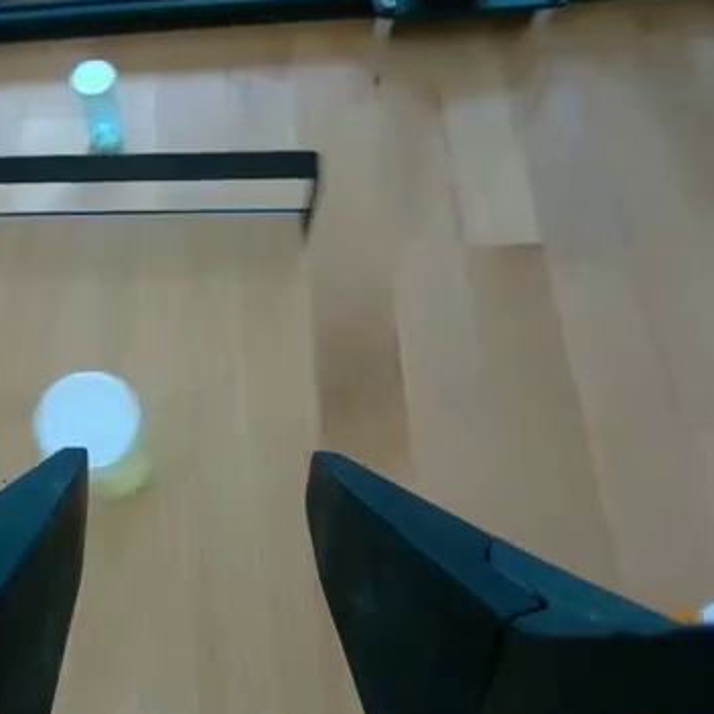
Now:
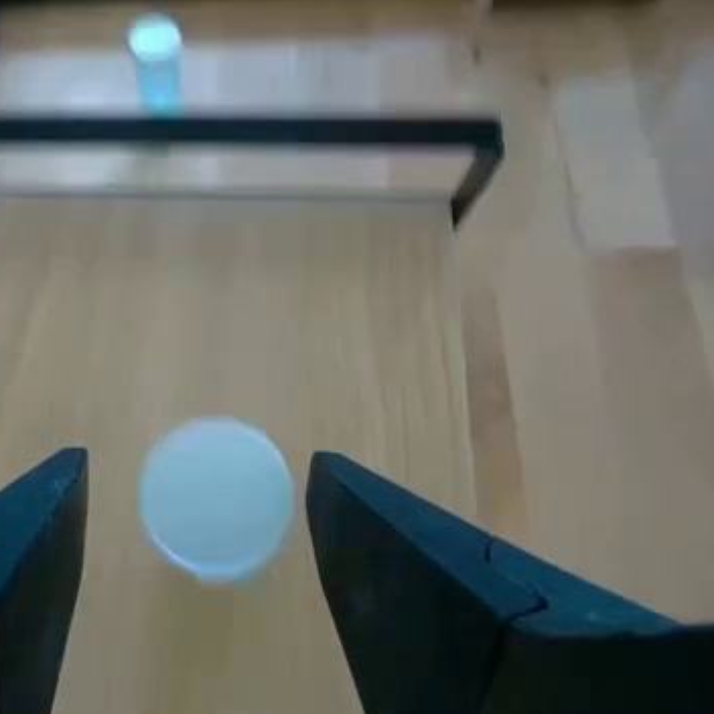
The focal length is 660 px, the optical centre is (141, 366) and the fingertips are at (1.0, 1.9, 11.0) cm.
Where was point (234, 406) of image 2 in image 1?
[141, 382]
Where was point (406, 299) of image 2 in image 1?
[272, 293]
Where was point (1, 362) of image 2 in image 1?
out of view
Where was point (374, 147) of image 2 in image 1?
[240, 174]
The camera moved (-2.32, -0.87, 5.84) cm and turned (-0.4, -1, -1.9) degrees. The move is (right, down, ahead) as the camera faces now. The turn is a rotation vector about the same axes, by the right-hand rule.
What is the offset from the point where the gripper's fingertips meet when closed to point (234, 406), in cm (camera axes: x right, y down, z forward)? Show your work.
Match in image 1: (141, 382)
Lens distortion: small
Corrected for the turn = (141, 382) rotated by (0.4, 1, 1.9) degrees = (152, 378)
Disparity in x = 152 - 234 = -82 px
Pixels from centre = 152 - 141 = 11 px
Depth = (focal length · move right - pixels from centre · move ahead) / disparity = (660 · (-2.32) - 11 · 5.84) / (-82) = (-1531.2 - 64.24) / (-82) = -1595.44 / (-82) = 19.5 cm
Right of the camera = (x - centre x) · depth / focal length = (234 - 141) · 19.5 / 660 = 2.7 cm
Down from the camera = (y - centre y) · depth / focal length = (406 - 366) · 19.5 / 660 = 1.2 cm
From the fingertips = (right, down, depth) - fingertips = (2.7, 1.2, 19.5) - (1.0, 1.9, 11.0) = (1.7, -0.7, 8.5) cm
Between the fingers? no
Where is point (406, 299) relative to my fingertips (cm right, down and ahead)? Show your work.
Match in image 1: (272, 293)
Lens distortion: small
Corrected for the turn = (272, 293) rotated by (0.4, 1, 1.9) degrees = (287, 293)
Disparity in x = 287 - 406 = -119 px
Pixels from centre = 287 - 141 = 146 px
Depth = (focal length · move right - pixels from centre · move ahead) / disparity = (660 · (-2.32) - 146 · 5.84) / (-119) = (-1531.2 - 852.64) / (-119) = -2383.84 / (-119) = 20.0 cm
Right of the camera = (x - centre x) · depth / focal length = (406 - 141) · 20.0 / 660 = 8.0 cm
Down from the camera = (y - centre y) · depth / focal length = (299 - 366) · 20.0 / 660 = -2.0 cm
From the fingertips = (right, down, depth) - fingertips = (8.0, -2.0, 20.0) - (1.0, 1.9, 11.0) = (7.0, -3.9, 9.0) cm
Between the fingers? no
